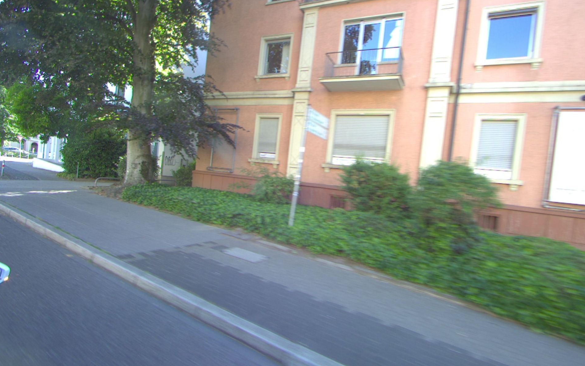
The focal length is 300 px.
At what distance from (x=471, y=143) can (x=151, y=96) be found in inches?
480

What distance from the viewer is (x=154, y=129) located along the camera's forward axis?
982 cm

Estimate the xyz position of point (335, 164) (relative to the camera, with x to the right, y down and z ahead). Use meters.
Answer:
(1.67, -0.70, 11.84)

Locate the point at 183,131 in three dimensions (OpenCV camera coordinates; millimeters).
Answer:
(-4061, -1842, 11343)

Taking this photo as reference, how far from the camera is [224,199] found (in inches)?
413

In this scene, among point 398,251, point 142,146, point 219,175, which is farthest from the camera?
point 219,175

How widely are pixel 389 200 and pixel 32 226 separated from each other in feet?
25.6

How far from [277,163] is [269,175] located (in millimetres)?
2252

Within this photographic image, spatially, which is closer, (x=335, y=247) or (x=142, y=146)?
(x=335, y=247)

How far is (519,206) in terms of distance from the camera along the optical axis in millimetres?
9550

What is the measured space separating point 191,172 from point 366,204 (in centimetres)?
1241

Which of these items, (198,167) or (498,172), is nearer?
(498,172)

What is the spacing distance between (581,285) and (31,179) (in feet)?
73.3

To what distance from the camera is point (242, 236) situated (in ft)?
23.1

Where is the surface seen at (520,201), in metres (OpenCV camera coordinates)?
(7.20, 0.57, 9.54)

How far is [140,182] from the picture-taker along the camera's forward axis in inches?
485

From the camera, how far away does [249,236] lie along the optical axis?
7.07 meters

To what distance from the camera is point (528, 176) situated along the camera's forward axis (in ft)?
31.1

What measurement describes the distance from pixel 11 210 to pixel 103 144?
12636 millimetres

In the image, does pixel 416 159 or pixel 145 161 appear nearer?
pixel 416 159

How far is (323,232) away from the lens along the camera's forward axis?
6.27m

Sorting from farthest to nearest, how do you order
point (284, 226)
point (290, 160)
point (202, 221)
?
point (290, 160)
point (202, 221)
point (284, 226)

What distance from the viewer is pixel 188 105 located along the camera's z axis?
493 inches
